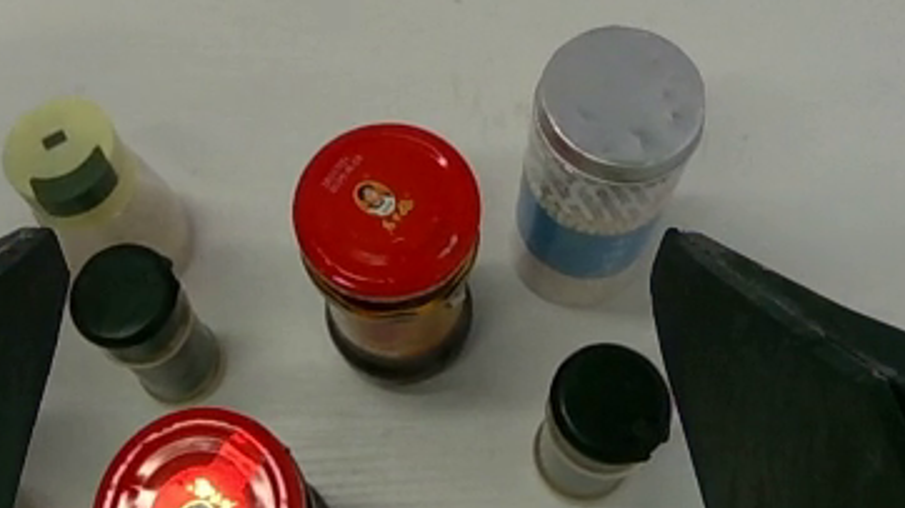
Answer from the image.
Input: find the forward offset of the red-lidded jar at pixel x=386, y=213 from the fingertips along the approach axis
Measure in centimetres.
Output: 11.4
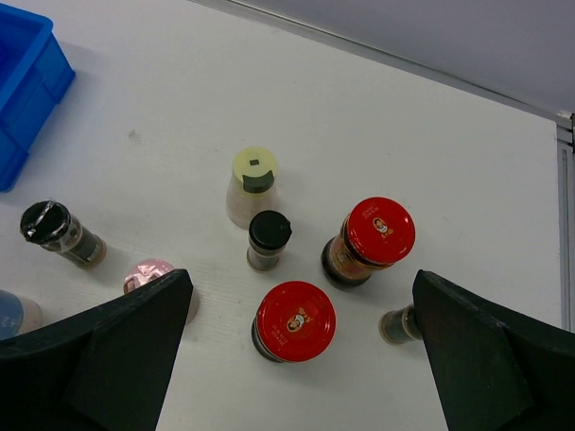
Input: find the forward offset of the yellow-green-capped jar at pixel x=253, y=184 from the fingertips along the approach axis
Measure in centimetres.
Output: 19.2
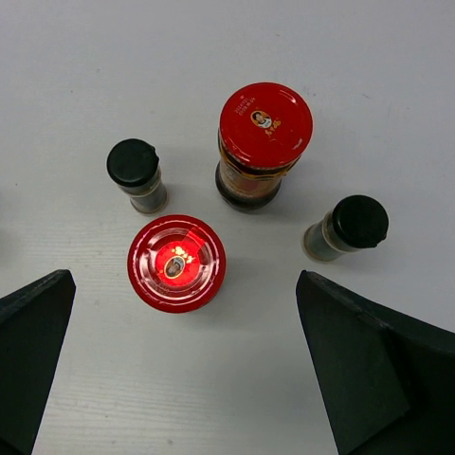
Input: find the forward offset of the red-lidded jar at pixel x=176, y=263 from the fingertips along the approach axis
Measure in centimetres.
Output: 6.0
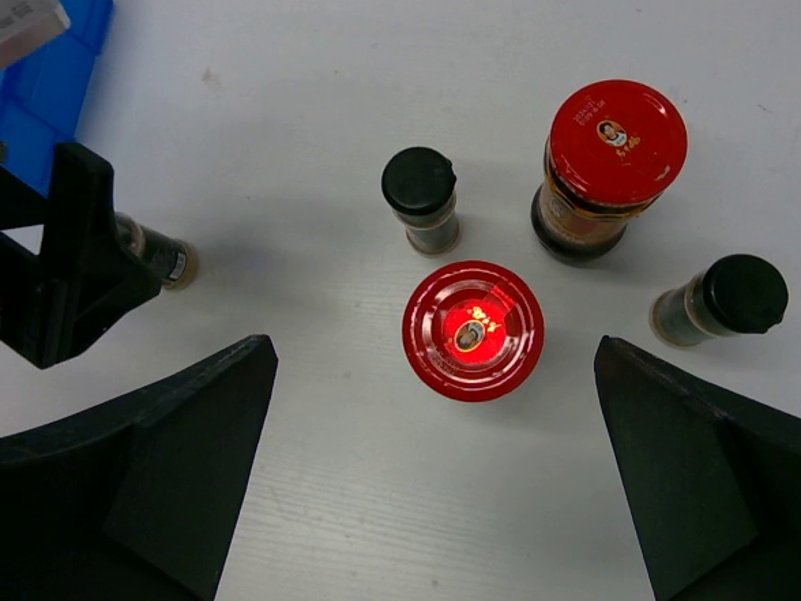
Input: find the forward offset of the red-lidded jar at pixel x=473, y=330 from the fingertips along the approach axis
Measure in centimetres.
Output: 5.9
